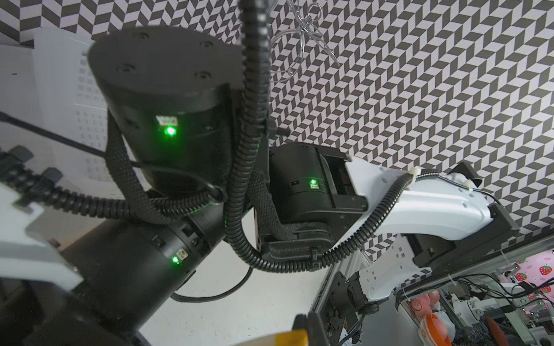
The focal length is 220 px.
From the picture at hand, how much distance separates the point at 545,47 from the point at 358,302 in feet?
2.20

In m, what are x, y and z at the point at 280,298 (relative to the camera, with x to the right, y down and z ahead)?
(0.009, 0.257, 0.472)

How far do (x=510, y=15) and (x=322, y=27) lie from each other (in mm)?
437

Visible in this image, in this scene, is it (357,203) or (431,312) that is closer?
(357,203)

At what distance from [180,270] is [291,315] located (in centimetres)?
41.4

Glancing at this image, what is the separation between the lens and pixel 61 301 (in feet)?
0.29

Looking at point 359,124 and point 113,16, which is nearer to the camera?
point 113,16

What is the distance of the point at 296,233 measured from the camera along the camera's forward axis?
147 millimetres

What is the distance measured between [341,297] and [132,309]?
0.51 m

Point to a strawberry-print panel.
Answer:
[542,266]

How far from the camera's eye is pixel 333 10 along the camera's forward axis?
2.177 feet

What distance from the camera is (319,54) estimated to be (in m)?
0.71

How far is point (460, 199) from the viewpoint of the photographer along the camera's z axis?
21.2 centimetres

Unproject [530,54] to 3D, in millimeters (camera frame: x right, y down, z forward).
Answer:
(577, -255, 489)

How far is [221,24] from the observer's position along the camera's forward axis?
2.246 ft

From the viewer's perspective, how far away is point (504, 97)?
20.77 inches

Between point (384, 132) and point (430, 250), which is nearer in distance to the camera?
point (430, 250)

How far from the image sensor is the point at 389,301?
736mm
